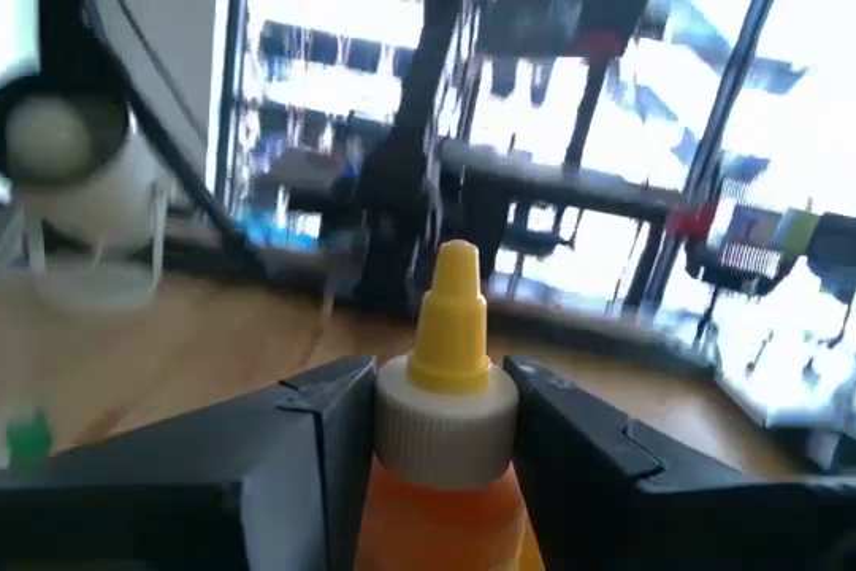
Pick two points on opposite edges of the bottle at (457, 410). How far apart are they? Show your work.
Real size ≈ 2.5 cm
Edge pixels: (375, 401), (516, 417)
Size in the image = √((516 − 375)² + (417 − 401)²) = 142 px
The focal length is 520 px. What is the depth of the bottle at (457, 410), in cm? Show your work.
Distance from the camera = focal length × real size ÷ size in the image = 520 × 2.5 ÷ 142 = 9.2 cm
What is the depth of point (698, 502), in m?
0.047
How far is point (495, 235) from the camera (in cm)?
92.5
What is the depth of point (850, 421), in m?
0.432
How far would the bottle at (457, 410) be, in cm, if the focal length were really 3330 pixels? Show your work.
Distance from the camera = focal length × real size ÷ size in the image = 3330 × 2.5 ÷ 142 = 58.6 cm
